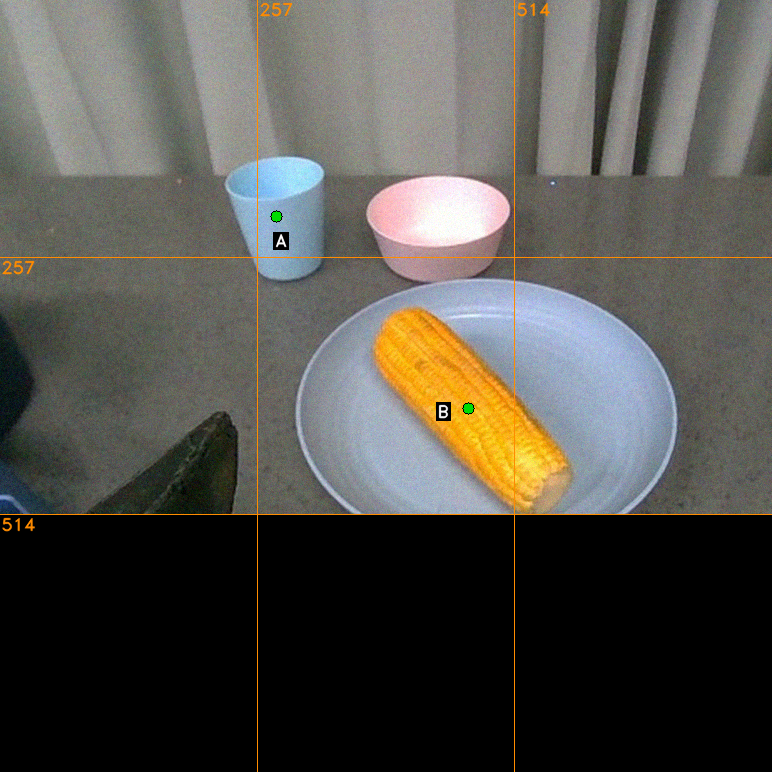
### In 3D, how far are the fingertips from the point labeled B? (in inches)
10.6

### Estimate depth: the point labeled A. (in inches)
19.9

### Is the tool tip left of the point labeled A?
no

